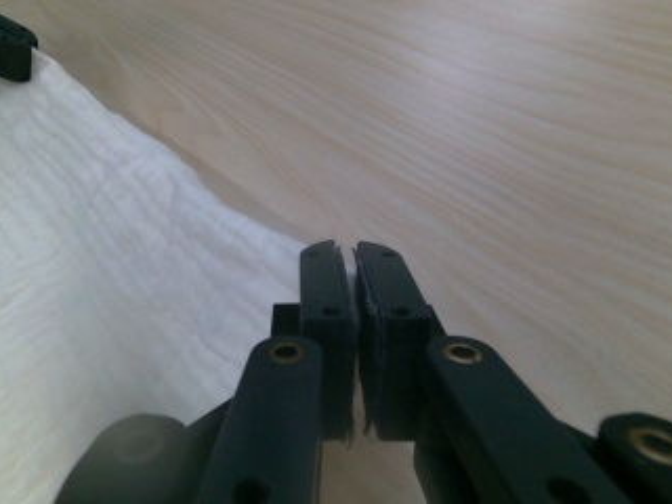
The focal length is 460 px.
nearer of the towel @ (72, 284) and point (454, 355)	point (454, 355)
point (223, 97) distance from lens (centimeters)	25
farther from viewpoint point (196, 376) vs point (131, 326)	point (131, 326)
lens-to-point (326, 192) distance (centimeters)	20
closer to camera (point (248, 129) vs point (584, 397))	point (584, 397)
